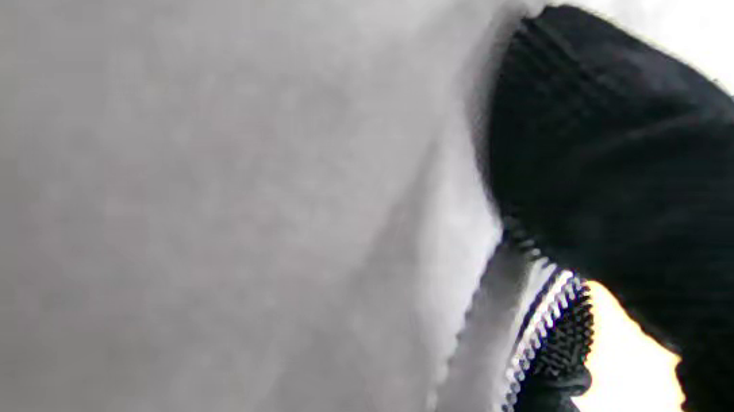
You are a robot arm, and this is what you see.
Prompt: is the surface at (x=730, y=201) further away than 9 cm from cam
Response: no

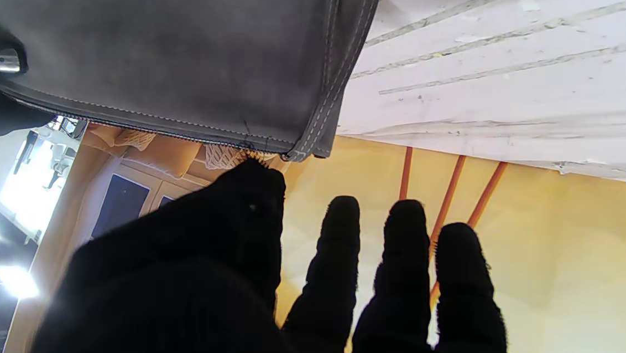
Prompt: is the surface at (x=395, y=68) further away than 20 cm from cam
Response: yes

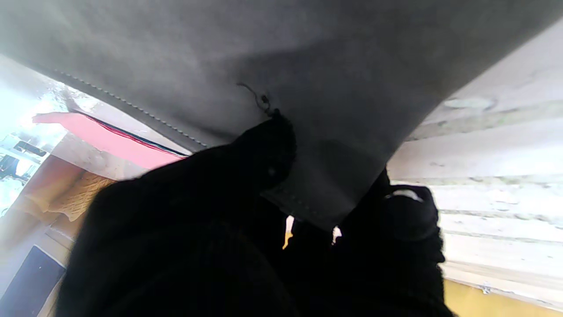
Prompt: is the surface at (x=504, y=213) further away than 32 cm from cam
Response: no

